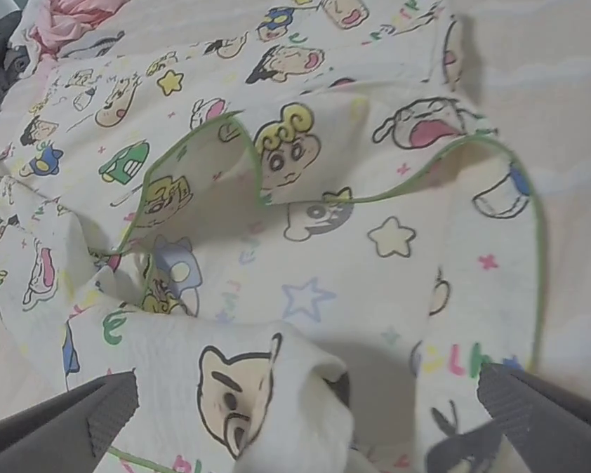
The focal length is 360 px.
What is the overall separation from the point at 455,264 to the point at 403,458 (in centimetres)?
7.1

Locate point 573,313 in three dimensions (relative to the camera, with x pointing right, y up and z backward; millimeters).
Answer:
(99, -30, -111)

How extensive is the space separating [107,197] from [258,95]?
5.57 inches

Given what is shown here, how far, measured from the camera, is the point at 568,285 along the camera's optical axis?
4.58 inches

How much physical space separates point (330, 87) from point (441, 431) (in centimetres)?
15.7

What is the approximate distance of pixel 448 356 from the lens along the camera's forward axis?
4.26 inches

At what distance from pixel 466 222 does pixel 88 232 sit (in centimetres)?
23.7

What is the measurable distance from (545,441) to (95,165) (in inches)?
13.75

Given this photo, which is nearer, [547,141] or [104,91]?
[547,141]

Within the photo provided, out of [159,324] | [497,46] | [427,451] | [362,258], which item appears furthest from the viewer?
[497,46]

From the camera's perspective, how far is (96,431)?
0.244 ft

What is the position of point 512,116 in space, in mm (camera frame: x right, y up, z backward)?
(118, 62, -172)

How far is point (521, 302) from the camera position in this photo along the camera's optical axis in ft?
0.361

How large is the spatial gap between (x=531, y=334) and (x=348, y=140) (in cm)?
12.8

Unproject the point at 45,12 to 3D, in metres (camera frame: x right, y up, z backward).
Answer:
(-0.475, 0.407, -0.519)

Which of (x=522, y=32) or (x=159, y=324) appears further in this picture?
(x=522, y=32)

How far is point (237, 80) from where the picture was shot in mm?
278

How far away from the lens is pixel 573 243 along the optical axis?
0.402 ft

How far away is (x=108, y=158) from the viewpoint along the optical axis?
291 mm

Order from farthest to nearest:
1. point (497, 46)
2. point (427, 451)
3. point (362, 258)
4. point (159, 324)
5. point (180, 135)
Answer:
point (180, 135), point (497, 46), point (362, 258), point (159, 324), point (427, 451)

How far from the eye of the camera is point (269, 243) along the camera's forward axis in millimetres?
199

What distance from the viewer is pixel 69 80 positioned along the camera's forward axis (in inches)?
15.90
